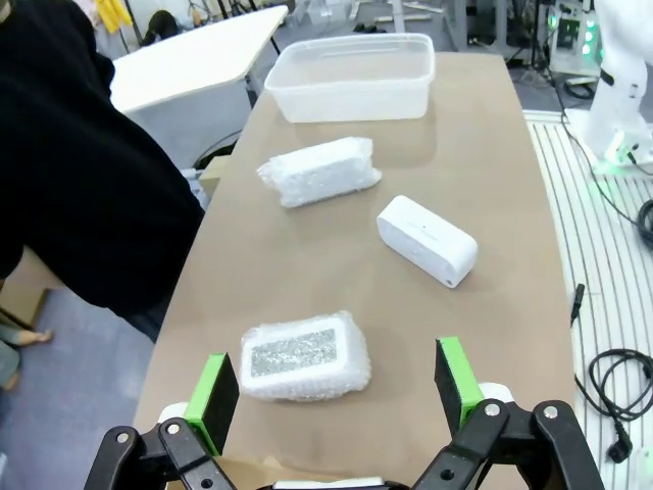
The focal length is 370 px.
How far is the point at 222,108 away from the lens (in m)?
2.44

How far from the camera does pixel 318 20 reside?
3076mm

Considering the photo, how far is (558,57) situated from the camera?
79.24 inches

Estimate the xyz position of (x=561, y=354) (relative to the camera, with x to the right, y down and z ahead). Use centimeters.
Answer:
(29.7, 13.3, 39.9)

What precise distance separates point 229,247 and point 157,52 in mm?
1215

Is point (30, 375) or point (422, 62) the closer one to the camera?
point (422, 62)

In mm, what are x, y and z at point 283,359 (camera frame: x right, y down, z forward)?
(-54, 125, 412)

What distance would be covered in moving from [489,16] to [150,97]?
213.3cm

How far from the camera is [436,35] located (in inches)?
100.71

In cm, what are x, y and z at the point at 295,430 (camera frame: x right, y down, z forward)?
(-4.3, 22.1, 42.1)

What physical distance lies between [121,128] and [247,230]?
0.30 meters

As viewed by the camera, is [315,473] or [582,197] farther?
[582,197]

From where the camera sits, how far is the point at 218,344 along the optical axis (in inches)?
19.95

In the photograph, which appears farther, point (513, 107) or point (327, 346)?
point (513, 107)

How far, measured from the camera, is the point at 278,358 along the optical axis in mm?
416

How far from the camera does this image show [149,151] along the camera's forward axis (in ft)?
2.13

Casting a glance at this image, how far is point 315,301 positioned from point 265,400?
0.15 meters

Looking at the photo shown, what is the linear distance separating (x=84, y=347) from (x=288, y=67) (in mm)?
1846

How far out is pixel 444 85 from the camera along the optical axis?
0.73 metres

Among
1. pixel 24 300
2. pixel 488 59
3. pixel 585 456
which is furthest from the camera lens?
pixel 24 300

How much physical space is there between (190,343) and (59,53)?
497 millimetres

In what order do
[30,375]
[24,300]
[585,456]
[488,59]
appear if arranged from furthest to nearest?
[24,300], [30,375], [488,59], [585,456]

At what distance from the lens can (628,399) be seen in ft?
1.43
